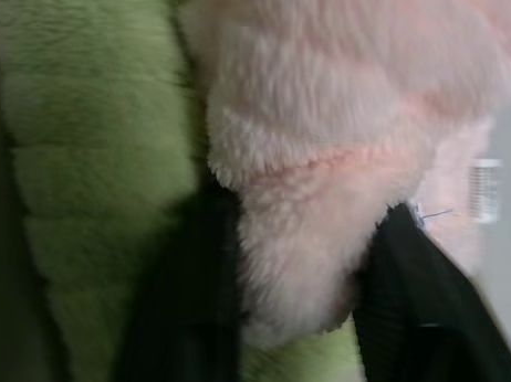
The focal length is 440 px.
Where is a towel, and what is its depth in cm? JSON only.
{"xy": [100, 105], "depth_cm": 7.6}
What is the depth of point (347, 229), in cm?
7.1
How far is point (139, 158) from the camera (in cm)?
7.7
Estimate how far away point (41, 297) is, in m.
0.088
